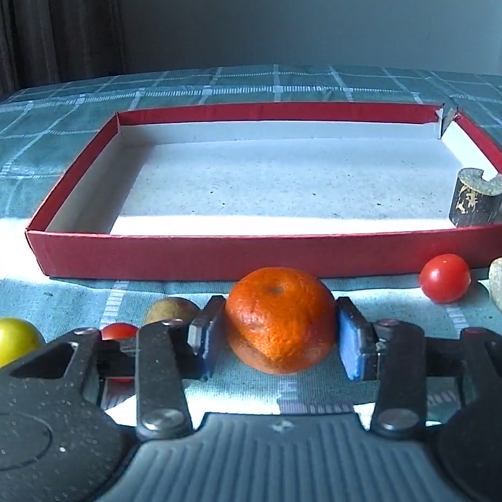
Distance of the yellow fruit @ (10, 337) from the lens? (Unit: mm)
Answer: 135 mm
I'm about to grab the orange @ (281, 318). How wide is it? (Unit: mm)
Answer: 37 mm
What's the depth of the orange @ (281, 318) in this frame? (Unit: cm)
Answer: 12.5 cm
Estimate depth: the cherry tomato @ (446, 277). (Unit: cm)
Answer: 18.8 cm
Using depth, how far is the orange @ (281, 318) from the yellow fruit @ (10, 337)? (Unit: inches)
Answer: 4.6 in
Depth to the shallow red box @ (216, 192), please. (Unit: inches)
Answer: 11.1 in
